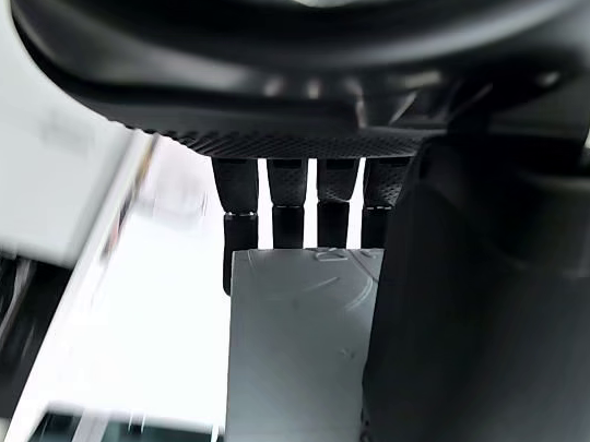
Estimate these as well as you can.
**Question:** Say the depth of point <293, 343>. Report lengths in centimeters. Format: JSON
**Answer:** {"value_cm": 8.2}

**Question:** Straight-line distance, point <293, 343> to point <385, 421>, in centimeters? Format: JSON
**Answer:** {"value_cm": 2.9}

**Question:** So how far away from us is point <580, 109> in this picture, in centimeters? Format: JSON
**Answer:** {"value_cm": 4.5}

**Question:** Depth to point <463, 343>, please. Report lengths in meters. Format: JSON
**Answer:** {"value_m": 0.045}

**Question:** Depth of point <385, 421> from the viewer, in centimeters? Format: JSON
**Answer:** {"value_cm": 6.0}

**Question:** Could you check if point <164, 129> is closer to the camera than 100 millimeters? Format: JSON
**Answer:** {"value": true}

